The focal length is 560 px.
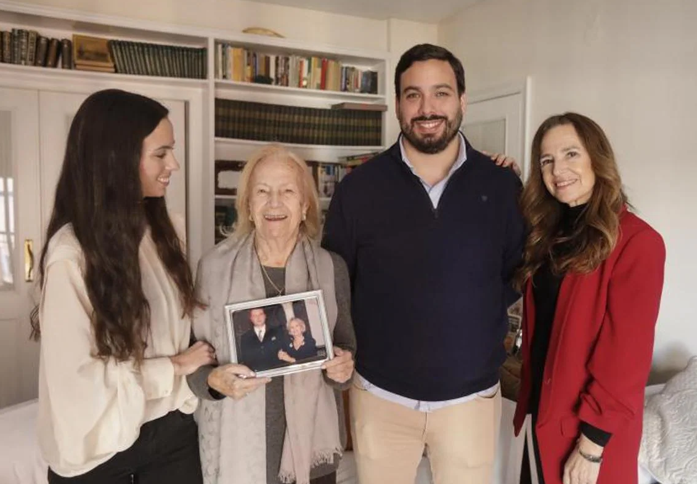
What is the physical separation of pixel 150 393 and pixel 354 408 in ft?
2.53

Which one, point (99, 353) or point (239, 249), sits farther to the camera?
point (239, 249)

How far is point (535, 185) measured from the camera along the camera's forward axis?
5.80 ft

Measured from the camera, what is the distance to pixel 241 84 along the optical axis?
3.90 m

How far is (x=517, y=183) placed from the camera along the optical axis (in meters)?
1.91

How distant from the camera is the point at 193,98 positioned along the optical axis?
396 cm

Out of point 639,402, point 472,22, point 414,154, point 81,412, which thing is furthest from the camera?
point 472,22

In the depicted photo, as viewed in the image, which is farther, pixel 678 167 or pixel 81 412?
pixel 678 167

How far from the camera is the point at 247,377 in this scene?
138cm

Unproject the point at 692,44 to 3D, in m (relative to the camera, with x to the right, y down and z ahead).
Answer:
(1.60, -0.92, 2.60)

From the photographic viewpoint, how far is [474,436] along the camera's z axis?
1.77 metres

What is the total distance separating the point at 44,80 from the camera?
3.58 meters

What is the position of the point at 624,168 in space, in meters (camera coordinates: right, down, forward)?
(1.46, -0.39, 2.97)

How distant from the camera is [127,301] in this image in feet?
4.15

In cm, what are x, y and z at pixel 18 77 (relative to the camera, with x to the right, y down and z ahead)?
(-205, -103, 350)

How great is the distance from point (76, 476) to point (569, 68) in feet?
10.5

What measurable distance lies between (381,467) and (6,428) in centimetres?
142

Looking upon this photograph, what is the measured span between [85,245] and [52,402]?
344 millimetres

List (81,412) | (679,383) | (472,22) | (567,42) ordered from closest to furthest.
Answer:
(81,412) < (679,383) < (567,42) < (472,22)

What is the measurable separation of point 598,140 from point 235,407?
1.25 metres

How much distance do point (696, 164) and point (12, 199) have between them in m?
3.85

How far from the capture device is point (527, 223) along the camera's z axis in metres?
1.82

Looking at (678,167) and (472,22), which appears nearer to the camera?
(678,167)
